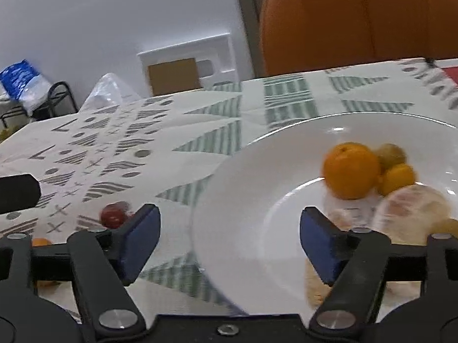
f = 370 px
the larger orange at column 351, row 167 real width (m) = 0.040
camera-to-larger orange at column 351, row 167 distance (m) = 0.245
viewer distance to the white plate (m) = 0.253
